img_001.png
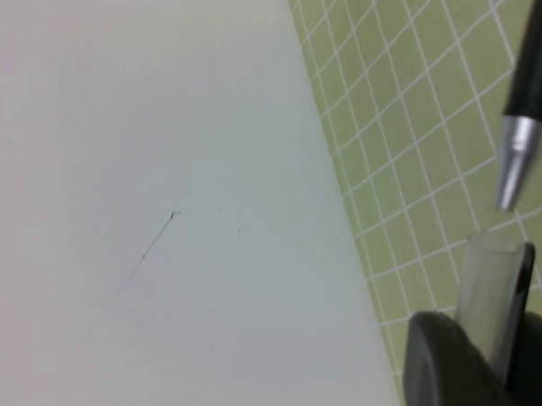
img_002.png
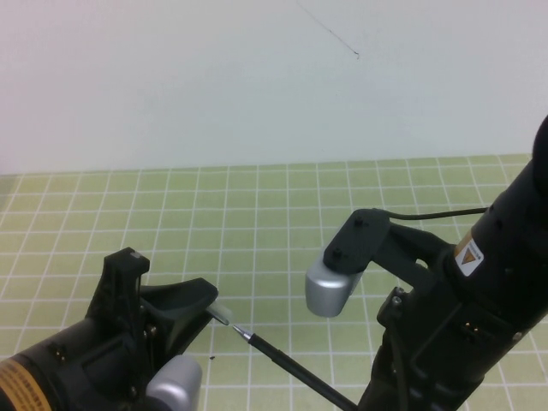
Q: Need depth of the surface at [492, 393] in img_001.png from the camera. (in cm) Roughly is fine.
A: 8cm
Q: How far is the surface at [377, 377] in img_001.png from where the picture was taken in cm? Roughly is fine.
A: 56cm
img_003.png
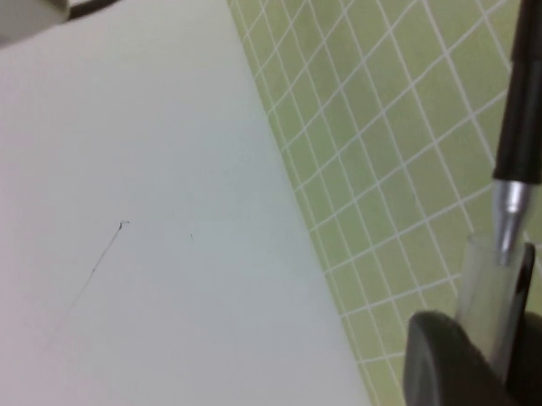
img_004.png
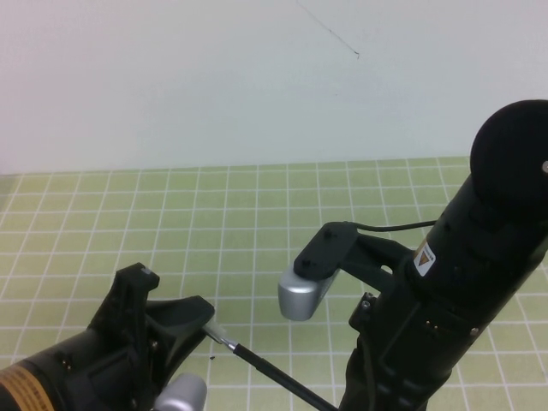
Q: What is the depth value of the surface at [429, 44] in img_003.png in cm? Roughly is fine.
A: 38cm
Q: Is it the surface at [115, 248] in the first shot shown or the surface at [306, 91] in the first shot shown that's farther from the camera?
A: the surface at [306, 91] in the first shot shown
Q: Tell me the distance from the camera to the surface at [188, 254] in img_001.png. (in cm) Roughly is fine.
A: 53cm
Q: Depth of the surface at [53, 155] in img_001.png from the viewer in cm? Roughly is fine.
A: 52cm
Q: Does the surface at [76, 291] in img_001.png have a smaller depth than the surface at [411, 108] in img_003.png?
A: nope
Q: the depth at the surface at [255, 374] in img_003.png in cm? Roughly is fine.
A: 52cm
